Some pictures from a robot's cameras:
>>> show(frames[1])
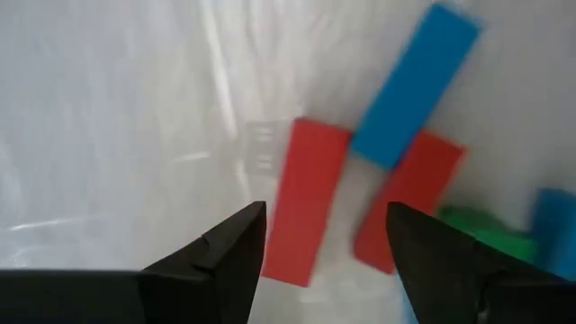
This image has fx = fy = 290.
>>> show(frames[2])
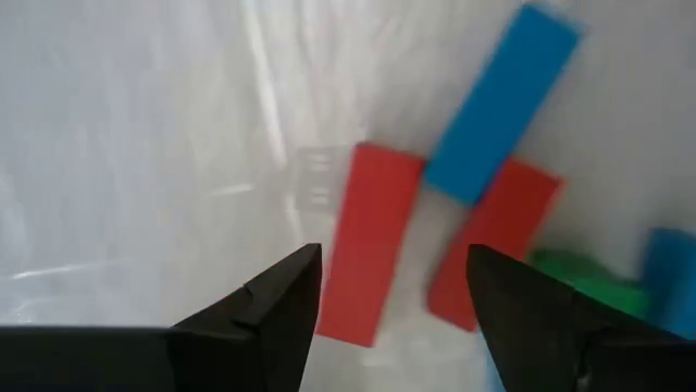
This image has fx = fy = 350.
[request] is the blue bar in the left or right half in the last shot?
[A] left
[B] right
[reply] [B] right
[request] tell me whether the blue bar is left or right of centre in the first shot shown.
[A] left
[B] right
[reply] [B] right
